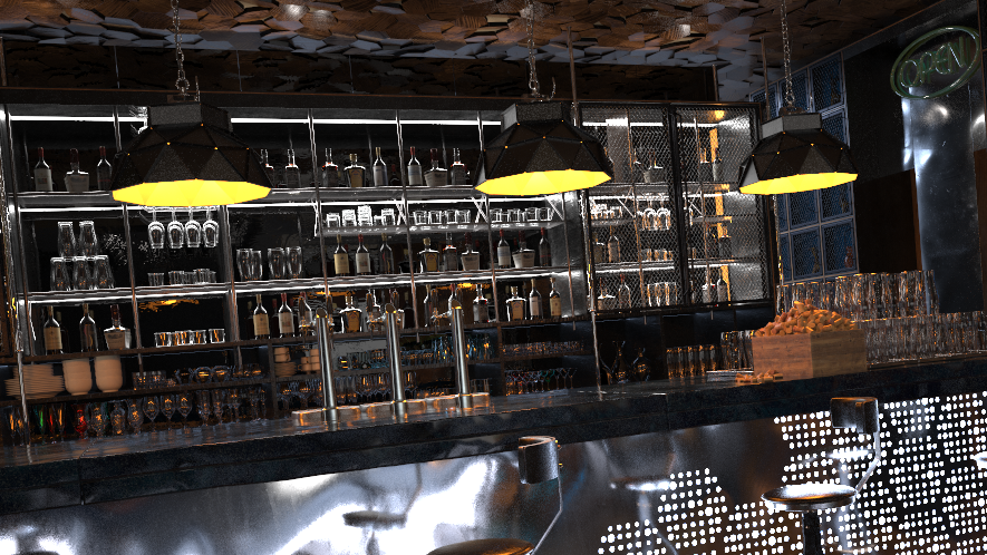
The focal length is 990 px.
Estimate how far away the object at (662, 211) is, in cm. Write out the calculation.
Edge pixels: (661, 196), (664, 230)
Actual span ≈ 25.5 cm
Apparent span = sqrt((664 - 661)^2 + (230 - 196)^2) = 34 px
Distance from the camera = focal length * actual span / apparent span = 990 * 25.5 / 34 = 742.5 cm
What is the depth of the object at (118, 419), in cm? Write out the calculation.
Edge pixels: (117, 400), (119, 434)
Actual span ≈ 20.2 cm
Apparent span = sqrt((119 - 117)^2 + (434 - 400)^2) = 34 px
Distance from the camera = focal length * actual span / apparent span = 990 * 20.2 / 34 = 588.2 cm
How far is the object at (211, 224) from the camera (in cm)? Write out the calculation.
Edge pixels: (208, 206), (211, 247)
Actual span ≈ 25.1 cm
Apparent span = sqrt((211 - 208)^2 + (247 - 206)^2) = 41 px
Distance from the camera = focal length * actual span / apparent span = 990 * 25.1 / 41 = 606.1 cm
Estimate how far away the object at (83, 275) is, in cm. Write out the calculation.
Edge pixels: (80, 255), (83, 290)
Actual span ≈ 20.8 cm
Apparent span = sqrt((83 - 80)^2 + (290 - 255)^2) = 35 px
Distance from the camera = focal length * actual span / apparent span = 990 * 20.8 / 35 = 588.3 cm
